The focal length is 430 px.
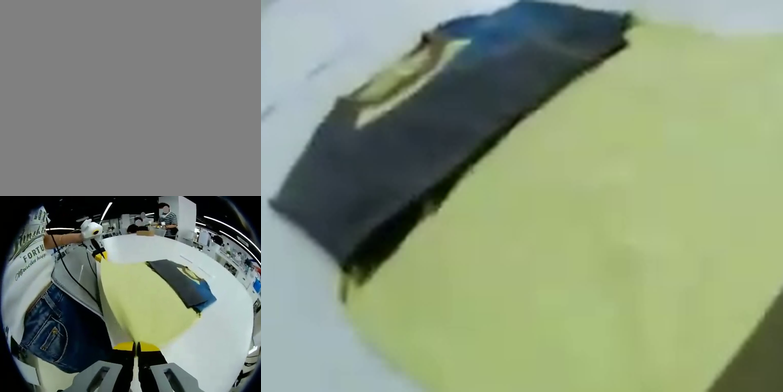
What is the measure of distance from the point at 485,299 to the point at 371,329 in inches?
2.87

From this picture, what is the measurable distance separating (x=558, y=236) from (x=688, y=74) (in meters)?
0.18

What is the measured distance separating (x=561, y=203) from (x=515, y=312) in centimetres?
7.2

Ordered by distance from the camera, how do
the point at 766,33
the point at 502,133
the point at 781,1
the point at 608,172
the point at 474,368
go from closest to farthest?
the point at 474,368, the point at 608,172, the point at 502,133, the point at 766,33, the point at 781,1

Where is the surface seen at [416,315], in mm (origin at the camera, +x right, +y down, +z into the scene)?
(-60, 62, 227)

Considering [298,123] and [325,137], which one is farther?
[298,123]

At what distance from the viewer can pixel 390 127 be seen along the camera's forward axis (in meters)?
0.35

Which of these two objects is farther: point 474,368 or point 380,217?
point 380,217

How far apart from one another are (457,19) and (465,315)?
36.0 centimetres

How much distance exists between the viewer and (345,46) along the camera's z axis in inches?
20.22

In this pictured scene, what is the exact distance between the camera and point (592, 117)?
30.0 centimetres

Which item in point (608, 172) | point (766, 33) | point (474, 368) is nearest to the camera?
point (474, 368)

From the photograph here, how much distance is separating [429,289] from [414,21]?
39.1cm

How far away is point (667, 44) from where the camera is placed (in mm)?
353

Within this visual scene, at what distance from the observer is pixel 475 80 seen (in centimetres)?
36.3

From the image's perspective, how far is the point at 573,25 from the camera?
39.8 centimetres

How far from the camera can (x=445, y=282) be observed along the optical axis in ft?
0.77

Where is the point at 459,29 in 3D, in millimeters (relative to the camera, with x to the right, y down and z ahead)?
(-75, -175, 441)

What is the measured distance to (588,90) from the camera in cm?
32.4

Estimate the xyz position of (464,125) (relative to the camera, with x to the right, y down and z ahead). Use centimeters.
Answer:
(-4.5, -5.3, 32.5)

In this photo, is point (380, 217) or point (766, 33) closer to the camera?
point (380, 217)

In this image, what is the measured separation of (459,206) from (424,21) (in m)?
0.33

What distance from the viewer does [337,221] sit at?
28.9 cm
